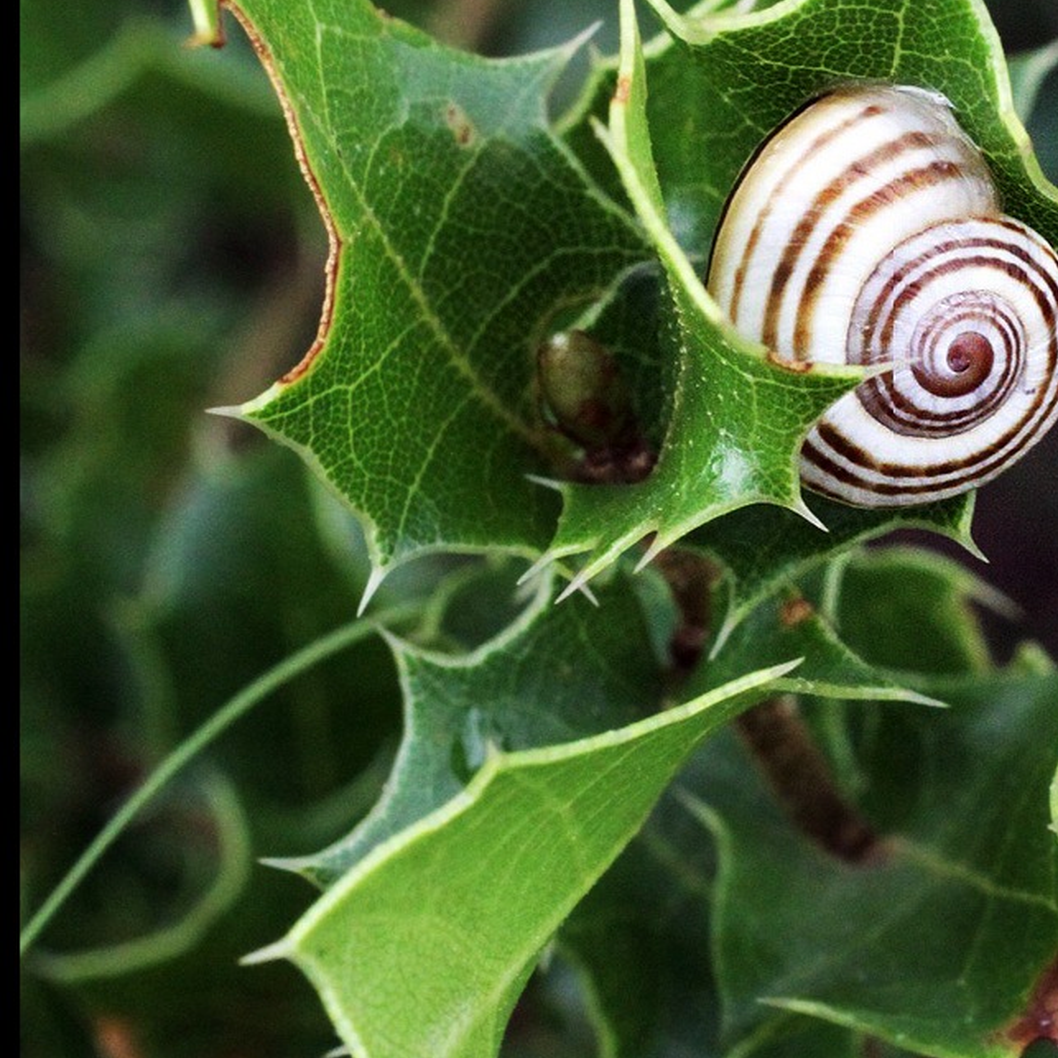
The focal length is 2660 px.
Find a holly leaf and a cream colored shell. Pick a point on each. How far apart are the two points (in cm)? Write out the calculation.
Holly leaf: at (400, 229), depth ≈ 12.1 cm
Cream colored shell: at (899, 296), depth ≈ 11.4 cm
Offset in the image plane ≈ 2.2 cm
Depth offset = 12.1 - 11.4 = 0.7 cm
Total distance = sqrt(offset in the image plane^2 + depth offset^2) = sqrt(2.2^2 + 0.7^2) = 2.3 cm
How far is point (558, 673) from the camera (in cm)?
12.9
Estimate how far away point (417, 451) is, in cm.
12.3
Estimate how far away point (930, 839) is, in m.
0.141
